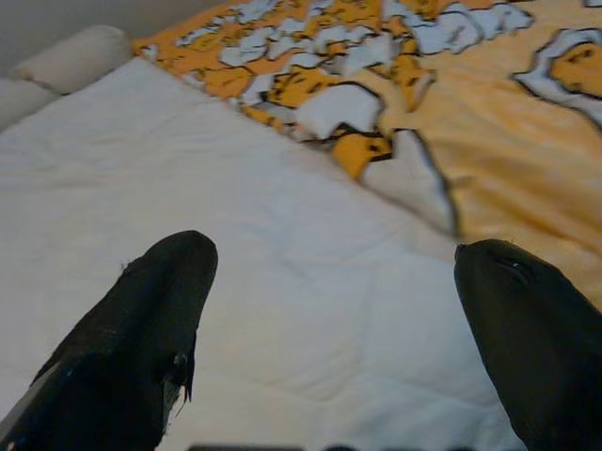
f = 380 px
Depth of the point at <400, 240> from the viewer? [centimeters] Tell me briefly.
Maybe 34.2 cm.
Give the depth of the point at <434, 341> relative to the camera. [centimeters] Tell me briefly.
Looks like 28.4 cm.
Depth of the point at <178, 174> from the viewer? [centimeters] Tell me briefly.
The camera is 53.4 cm from the point at <178, 174>.
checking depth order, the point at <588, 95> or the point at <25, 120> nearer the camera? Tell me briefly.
Pretty sure it's the point at <588, 95>.
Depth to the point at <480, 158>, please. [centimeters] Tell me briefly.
Somewhere near 32.6 cm.
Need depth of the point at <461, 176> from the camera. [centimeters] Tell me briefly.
Around 32.8 cm.
